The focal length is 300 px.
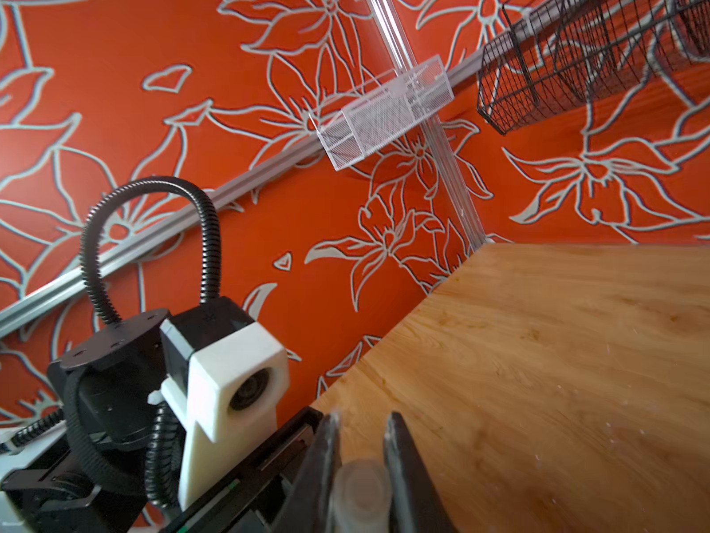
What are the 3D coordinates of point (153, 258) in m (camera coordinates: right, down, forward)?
(-0.356, -0.013, 0.536)

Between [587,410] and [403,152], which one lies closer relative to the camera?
[587,410]

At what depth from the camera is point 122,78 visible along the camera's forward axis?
0.502 metres

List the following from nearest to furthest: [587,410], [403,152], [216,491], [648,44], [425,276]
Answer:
[216,491] < [587,410] < [648,44] < [403,152] < [425,276]

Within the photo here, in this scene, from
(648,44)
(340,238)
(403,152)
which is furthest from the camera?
(403,152)

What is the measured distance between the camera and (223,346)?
0.387 feet

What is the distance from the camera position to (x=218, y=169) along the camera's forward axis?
57.1 cm

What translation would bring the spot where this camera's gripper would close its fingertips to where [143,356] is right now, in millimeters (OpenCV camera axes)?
(-123, 0, 80)

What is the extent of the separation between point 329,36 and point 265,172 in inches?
12.83

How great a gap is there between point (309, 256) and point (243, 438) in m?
0.520

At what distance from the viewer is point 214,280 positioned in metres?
0.152

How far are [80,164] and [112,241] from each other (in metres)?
0.123

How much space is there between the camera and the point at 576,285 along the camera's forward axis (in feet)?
1.647

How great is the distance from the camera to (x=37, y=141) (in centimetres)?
46.6

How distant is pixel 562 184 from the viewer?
0.582 meters

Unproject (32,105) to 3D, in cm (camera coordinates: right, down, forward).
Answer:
(-49.2, -23.0, 46.0)

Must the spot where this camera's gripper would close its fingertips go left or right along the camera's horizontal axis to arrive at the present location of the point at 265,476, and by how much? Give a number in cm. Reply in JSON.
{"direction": "left", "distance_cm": 4.4}

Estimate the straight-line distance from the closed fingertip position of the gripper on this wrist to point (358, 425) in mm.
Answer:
459

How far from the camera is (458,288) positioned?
691 mm

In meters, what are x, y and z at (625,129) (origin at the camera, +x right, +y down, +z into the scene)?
(0.432, -0.205, 0.460)

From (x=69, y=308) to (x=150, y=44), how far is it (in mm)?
438

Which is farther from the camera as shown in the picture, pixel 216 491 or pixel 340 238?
pixel 340 238

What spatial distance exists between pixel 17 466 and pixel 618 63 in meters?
0.744

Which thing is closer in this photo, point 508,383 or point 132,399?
point 132,399

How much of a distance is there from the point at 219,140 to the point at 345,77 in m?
0.309

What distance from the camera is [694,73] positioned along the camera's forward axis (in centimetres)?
37.2

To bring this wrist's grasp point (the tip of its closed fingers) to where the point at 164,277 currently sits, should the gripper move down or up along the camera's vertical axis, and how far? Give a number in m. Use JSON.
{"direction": "up", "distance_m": 0.029}
